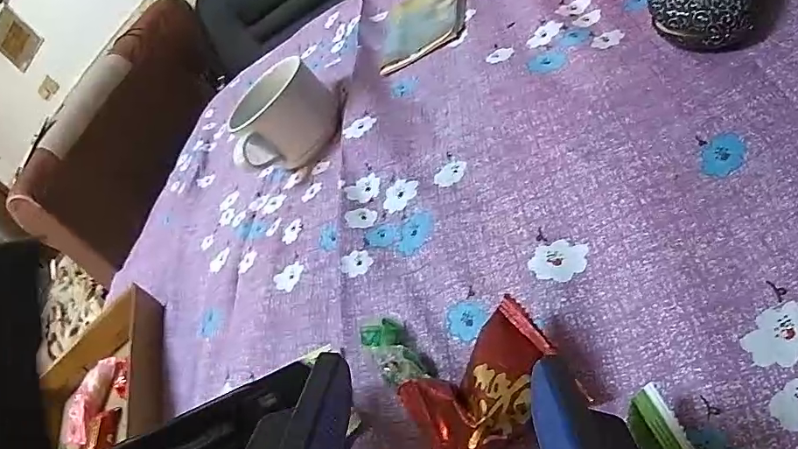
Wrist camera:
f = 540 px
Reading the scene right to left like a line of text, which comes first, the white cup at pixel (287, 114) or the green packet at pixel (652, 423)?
the green packet
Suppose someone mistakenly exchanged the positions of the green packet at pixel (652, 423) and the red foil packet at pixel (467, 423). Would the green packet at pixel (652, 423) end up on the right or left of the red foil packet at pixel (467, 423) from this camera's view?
left
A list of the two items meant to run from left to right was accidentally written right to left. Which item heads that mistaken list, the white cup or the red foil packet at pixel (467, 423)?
the red foil packet
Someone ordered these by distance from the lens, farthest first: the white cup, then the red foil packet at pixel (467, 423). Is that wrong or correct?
correct
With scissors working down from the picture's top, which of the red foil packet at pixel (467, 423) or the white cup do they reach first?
the white cup
